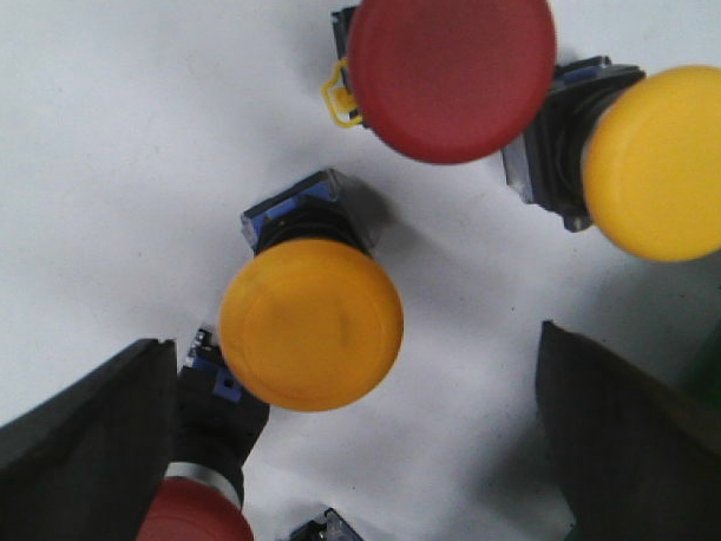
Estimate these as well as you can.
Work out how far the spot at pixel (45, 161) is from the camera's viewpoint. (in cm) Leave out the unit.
18
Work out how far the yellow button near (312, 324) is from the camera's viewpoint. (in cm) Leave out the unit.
12
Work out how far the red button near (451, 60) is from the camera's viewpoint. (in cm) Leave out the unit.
10
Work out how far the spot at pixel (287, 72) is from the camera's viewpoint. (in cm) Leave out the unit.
17
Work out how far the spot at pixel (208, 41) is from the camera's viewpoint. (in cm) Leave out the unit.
17
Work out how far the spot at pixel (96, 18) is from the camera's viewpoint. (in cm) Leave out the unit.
16
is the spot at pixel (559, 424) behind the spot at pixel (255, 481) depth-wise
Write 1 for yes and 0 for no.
0
